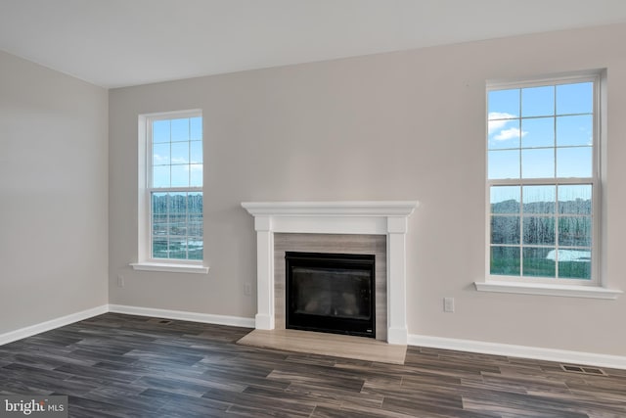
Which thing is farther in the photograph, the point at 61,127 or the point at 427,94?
the point at 61,127

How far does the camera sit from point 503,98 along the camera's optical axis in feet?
10.6

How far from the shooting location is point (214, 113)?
3949mm

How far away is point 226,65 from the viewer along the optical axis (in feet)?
12.1

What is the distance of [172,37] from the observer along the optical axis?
121 inches

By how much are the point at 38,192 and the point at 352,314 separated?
330cm

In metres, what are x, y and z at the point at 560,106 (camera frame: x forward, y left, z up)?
(3.09, -2.07, 0.86)

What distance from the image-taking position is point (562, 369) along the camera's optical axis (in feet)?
9.18

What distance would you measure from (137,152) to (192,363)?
258 centimetres

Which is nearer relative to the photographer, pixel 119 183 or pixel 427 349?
pixel 427 349

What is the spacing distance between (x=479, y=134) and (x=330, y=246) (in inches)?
64.8

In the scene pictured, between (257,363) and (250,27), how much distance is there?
265 centimetres

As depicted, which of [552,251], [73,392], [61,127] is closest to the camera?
[73,392]

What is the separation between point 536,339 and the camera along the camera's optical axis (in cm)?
302

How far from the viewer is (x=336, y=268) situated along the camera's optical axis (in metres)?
3.55

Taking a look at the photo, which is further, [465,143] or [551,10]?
[465,143]

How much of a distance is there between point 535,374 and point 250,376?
6.84 ft

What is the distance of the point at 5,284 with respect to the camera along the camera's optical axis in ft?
11.1

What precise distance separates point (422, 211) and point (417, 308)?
2.85 ft

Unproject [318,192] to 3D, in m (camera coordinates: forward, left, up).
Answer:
(3.58, -0.05, 0.16)

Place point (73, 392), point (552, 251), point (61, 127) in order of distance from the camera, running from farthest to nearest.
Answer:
point (61, 127) → point (552, 251) → point (73, 392)

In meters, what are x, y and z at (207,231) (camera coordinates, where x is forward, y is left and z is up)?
(3.99, 1.13, -0.24)

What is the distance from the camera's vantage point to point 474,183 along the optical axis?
3150 millimetres
